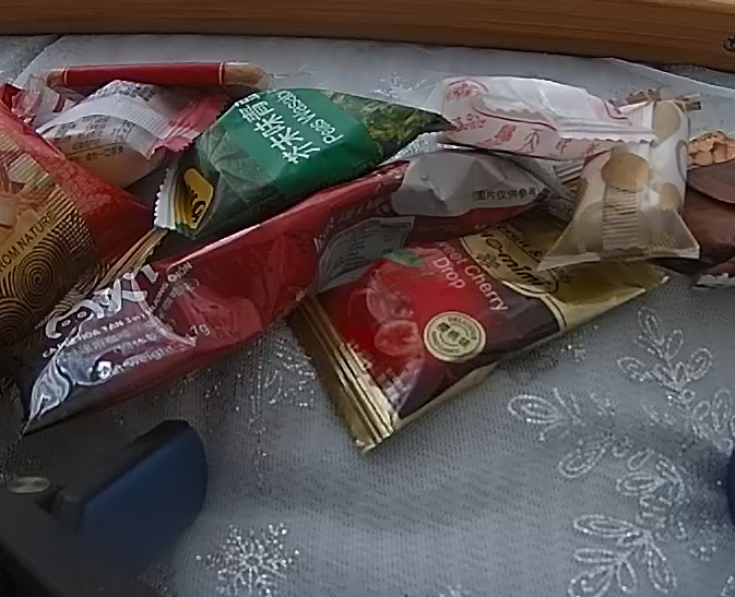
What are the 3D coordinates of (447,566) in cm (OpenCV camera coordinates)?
(1.3, 4.6, 13.3)

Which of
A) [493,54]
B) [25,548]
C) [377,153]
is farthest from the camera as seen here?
[493,54]

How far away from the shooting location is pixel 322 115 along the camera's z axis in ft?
0.616

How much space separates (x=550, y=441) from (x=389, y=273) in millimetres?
47

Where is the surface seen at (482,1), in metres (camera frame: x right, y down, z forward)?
(0.036, -0.097, 0.252)

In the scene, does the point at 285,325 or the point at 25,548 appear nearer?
the point at 25,548

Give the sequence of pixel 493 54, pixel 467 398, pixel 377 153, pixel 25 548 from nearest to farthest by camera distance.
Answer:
pixel 25 548, pixel 467 398, pixel 377 153, pixel 493 54

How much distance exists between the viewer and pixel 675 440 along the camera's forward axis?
14.6 centimetres

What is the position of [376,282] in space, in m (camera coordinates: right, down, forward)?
(0.002, -0.003, 0.166)

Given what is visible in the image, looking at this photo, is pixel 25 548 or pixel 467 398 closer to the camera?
pixel 25 548

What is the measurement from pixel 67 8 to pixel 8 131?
0.443 feet

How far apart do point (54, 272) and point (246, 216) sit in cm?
4.3

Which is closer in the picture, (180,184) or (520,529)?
(520,529)

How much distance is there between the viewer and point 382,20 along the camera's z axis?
0.263 m

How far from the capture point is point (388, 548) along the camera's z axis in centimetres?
13.6

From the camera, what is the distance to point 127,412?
158 millimetres

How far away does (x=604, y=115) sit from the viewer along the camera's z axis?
0.182 metres

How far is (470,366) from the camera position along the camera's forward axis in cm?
15.3

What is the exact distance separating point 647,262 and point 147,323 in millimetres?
107

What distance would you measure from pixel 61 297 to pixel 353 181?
67mm

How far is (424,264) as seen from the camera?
0.168 meters

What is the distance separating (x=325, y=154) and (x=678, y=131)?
8.5 cm

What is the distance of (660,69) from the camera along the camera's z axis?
25.5 cm
